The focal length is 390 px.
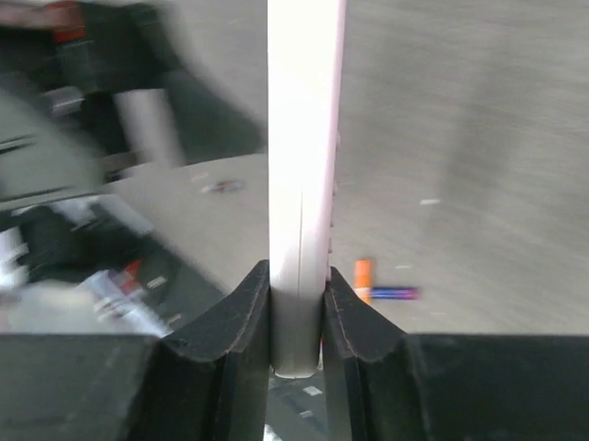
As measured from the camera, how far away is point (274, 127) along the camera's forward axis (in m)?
0.09

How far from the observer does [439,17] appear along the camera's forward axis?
0.33m

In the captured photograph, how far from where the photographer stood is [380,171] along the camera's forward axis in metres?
0.35

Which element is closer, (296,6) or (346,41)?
(296,6)

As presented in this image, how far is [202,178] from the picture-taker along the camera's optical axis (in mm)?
465

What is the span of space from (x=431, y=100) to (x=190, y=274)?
0.33 m

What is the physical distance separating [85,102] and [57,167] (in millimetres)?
90

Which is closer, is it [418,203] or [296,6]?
[296,6]

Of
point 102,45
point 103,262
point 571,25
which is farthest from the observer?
point 103,262

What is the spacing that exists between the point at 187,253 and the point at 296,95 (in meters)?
0.42

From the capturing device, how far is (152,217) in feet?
1.67

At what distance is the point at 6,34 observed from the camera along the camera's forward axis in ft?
0.64

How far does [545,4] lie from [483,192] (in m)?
0.15

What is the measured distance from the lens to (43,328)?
645 millimetres

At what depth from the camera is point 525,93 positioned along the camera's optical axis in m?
0.29

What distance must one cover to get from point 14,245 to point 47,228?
0.134 ft

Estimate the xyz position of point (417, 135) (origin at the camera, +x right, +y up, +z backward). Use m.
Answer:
(0.107, 0.074, -0.336)

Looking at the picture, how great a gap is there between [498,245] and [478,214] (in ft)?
0.10

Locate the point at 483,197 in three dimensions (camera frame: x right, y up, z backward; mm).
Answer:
(152, 19, -309)

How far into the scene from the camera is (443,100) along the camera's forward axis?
1.065 ft

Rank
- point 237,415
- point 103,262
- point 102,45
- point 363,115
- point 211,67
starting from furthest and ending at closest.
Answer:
point 103,262
point 211,67
point 363,115
point 102,45
point 237,415

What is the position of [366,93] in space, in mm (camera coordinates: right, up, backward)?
(67, 117, -360)

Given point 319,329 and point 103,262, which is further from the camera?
point 103,262
